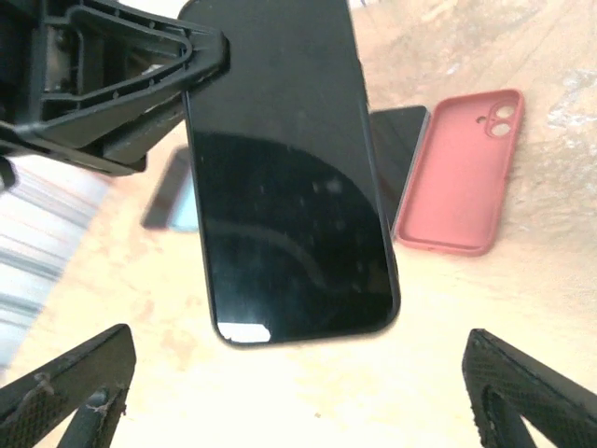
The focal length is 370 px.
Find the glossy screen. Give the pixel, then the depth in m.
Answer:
(290, 178), 0.140 m

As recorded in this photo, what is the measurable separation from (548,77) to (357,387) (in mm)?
294

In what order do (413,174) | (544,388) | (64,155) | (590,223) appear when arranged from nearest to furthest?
(544,388)
(64,155)
(590,223)
(413,174)

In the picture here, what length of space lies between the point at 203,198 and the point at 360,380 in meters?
0.199

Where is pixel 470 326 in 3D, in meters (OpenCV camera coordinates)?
(0.119, 0.071, 0.249)

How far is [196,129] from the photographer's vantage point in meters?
0.153

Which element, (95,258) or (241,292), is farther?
(95,258)

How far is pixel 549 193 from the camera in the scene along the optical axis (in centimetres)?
26.0

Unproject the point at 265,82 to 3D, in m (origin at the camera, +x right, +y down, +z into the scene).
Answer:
(-0.012, -0.056, 0.147)

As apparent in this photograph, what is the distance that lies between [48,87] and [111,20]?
1.48 inches

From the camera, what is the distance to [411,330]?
0.270 metres

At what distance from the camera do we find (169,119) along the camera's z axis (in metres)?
0.170

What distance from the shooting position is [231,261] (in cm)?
14.4

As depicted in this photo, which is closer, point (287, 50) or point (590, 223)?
point (287, 50)

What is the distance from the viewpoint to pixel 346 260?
13.2cm

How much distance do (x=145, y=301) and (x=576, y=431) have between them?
48.8cm

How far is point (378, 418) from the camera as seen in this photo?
255 millimetres

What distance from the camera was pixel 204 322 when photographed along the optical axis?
1.301ft
